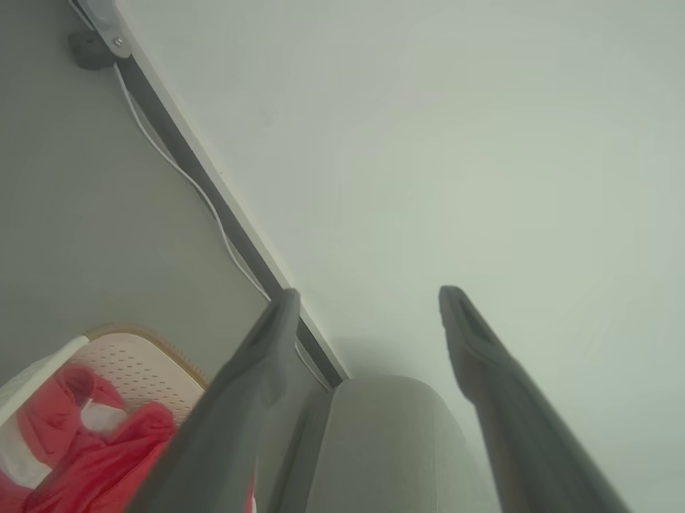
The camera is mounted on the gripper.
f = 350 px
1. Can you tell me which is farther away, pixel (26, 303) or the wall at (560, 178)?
the wall at (560, 178)
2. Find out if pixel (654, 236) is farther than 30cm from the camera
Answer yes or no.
yes
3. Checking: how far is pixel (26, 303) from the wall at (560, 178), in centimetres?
approximately 78.1cm
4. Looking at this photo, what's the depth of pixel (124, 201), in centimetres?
approximately 58.8cm
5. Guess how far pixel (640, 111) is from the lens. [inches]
approximately 18.8in
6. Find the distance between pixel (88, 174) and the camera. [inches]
approximately 21.5in
